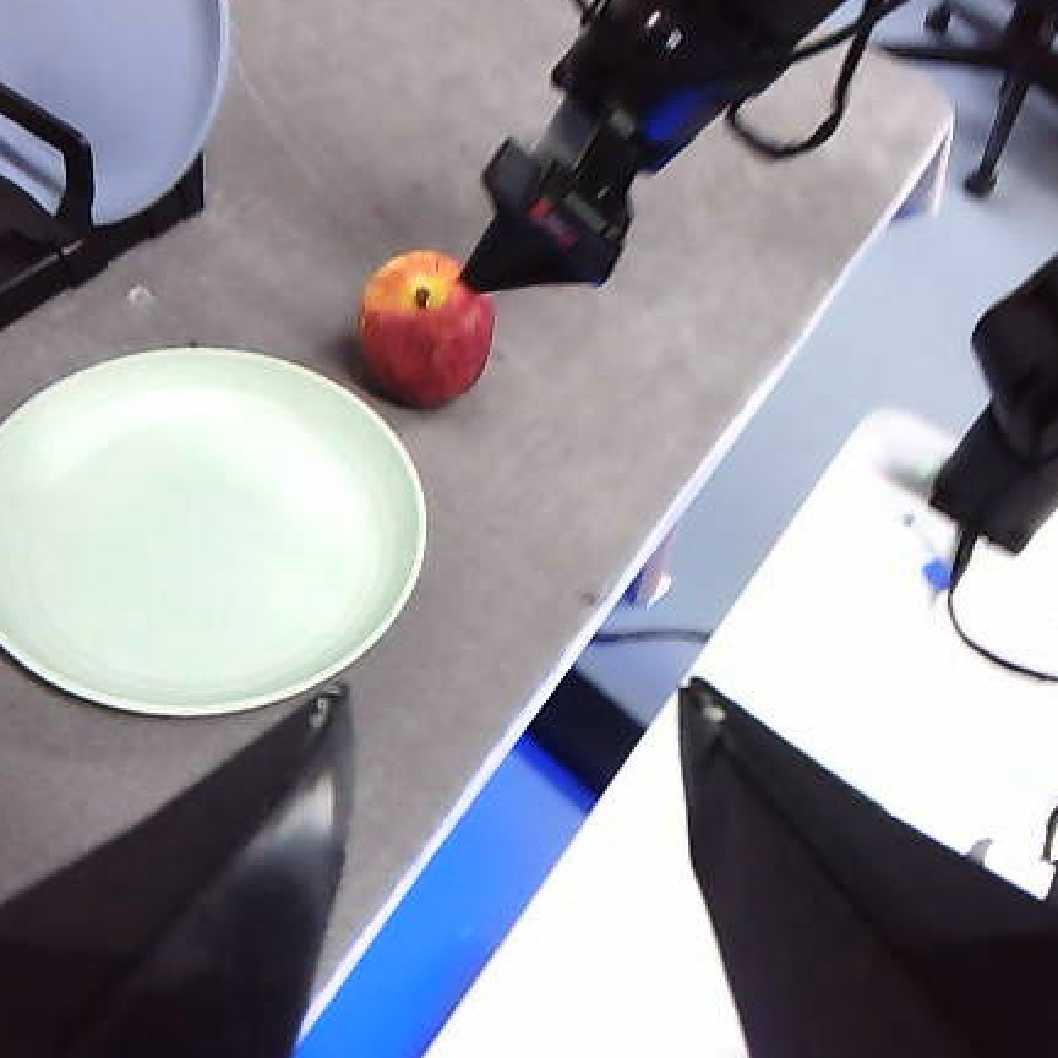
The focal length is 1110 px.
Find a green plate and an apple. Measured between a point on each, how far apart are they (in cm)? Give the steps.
Green plate: at (192, 522), depth ≈ 51.2 cm
Apple: at (427, 331), depth ≈ 54.8 cm
Gap across the image ≈ 14.1 cm
Depth gap = 54.8 - 51.2 = 3.6 cm
Straight-line distance = sqrt(gap across the image^2 + depth gap^2) = sqrt(14.1^2 + 3.6^2) = 14.6 cm
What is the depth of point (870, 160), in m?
0.821
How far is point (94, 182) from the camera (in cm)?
58.0
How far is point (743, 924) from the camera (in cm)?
10.7
